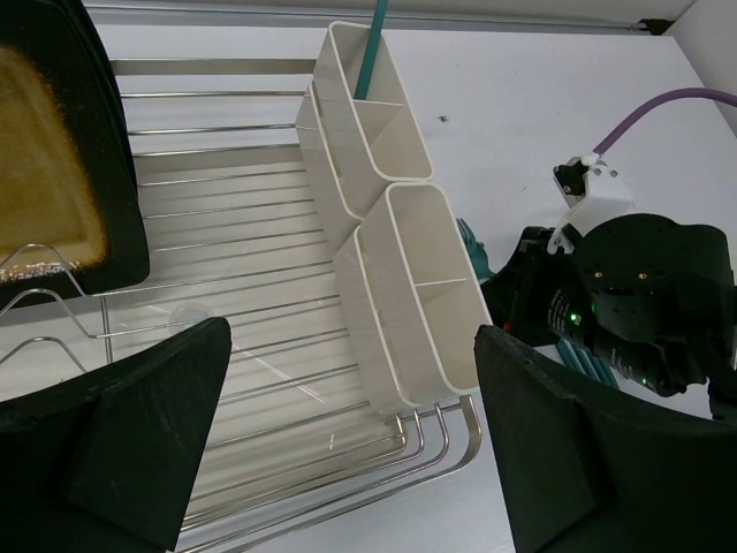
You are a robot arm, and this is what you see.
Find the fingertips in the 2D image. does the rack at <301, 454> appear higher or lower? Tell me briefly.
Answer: In the 2D image, the rack at <301, 454> appears lower than the fingertips.
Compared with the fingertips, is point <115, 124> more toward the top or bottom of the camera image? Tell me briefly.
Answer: Point <115, 124> is nearer the top of the camera image than the fingertips.
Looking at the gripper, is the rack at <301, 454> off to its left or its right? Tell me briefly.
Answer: To center on the rack at <301, 454>, the arm must translate left.
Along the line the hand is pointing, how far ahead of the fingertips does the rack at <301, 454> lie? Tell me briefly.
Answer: The approach-axis offset between the TCP and the rack at <301, 454> is 38mm.
